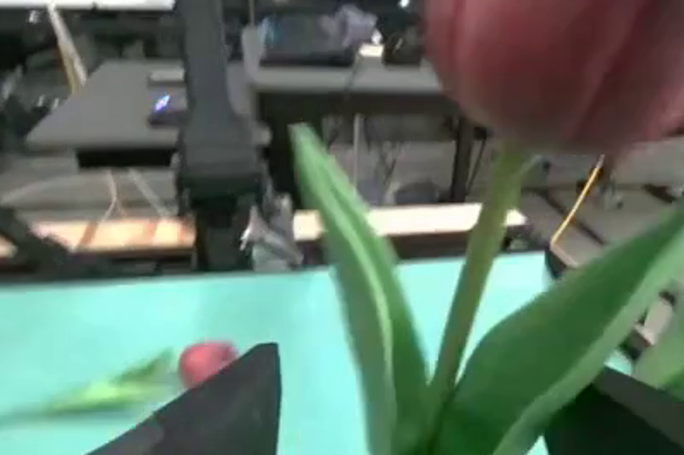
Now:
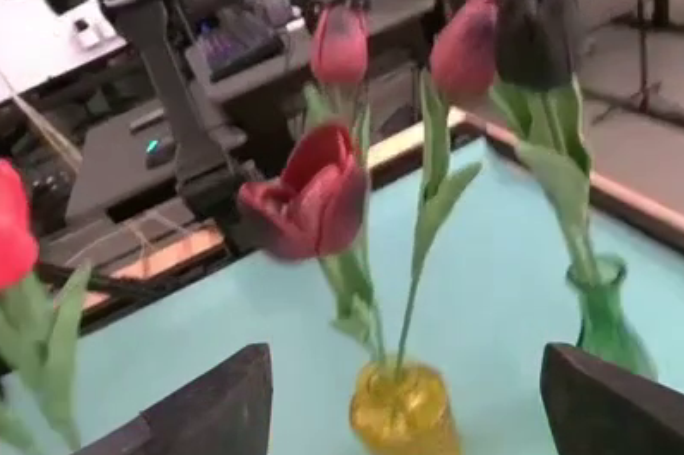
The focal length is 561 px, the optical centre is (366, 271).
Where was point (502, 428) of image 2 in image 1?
out of view
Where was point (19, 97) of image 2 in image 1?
[56, 9]
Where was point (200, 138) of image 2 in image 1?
[222, 119]
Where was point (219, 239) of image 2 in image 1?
[189, 238]
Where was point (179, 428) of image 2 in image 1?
on the gripper
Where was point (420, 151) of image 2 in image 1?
[462, 238]
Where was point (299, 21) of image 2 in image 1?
[377, 48]
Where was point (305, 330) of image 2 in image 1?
hidden
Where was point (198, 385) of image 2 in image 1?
on the gripper
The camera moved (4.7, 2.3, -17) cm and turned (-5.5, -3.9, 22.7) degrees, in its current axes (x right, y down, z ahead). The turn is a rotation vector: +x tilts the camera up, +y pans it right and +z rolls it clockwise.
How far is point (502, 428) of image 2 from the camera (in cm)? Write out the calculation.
Same point in image 1: out of view, so can't triangulate
Estimated depth ≈ 43.9 cm
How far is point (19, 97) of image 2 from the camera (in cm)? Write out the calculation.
Same point in image 1: (56, 9)
Lens distortion: small
Corrected for the turn = (56, 9) rotated by (5.5, 3.9, -22.7) degrees = (7, 90)
Shift in x = 7 - 19 = -12 px
Pixels from centre = 7 - 366 = -359 px
Depth = (focal length · move right - pixels from centre · move ahead) / shift = (561 · 4.7 - (-359) · (-17)) / (-12) = (2636.7 - 6103) / (-12) = -3466.3 / (-12) = 288.9 cm
